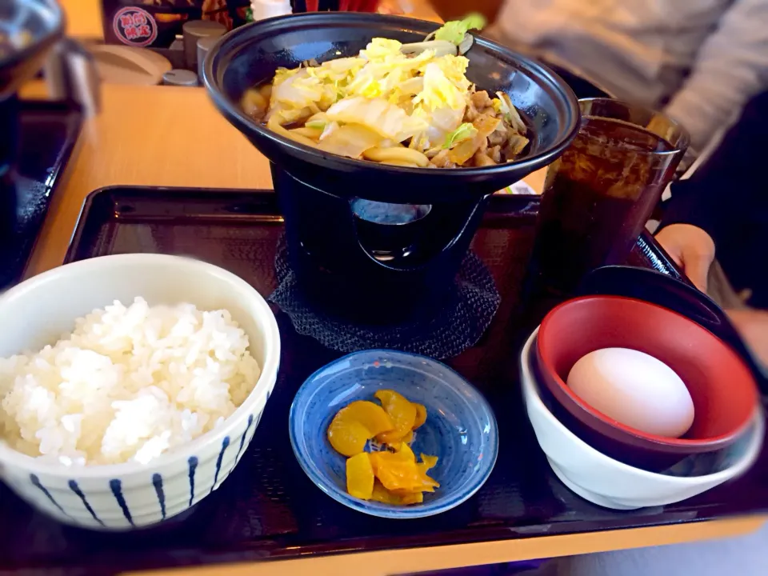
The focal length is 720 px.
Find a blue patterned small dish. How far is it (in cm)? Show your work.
Pixel: (437, 436)
Opposite edges: (291, 406), (498, 447)
Apparent size = √((498 - 291)² + (447 - 406)²) = 211 px
Physical size ≈ 9.8 cm
Depth = focal length × physical size / apparent size = 720 × 9.8 / 211 = 33.4 cm
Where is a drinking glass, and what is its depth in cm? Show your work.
Pixel: (603, 190)
Opposite edges: (546, 287), (650, 110)
Apparent size = √((650 - 546)² + (287 - 110)²) = 205 px
Physical size ≈ 11.8 cm
Depth = focal length × physical size / apparent size = 720 × 11.8 / 205 = 41.4 cm
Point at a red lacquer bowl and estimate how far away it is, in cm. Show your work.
Pixel: (664, 344)
Opposite edges: (539, 330), (749, 421)
Apparent size = √((749 - 539)² + (421 - 330)²) = 229 px
Physical size ≈ 10.4 cm
Depth = focal length × physical size / apparent size = 720 × 10.4 / 229 = 32.7 cm
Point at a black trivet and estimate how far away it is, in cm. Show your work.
Pixel: (404, 335)
Opposite edges: (270, 298), (492, 318)
Apparent size = √((492 - 270)² + (318 - 298)²) = 223 px
Physical size ≈ 12.0 cm
Depth = focal length × physical size / apparent size = 720 × 12.0 / 223 = 38.7 cm
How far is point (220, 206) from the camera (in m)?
0.443
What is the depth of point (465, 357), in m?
0.379
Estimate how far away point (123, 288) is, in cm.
32.3
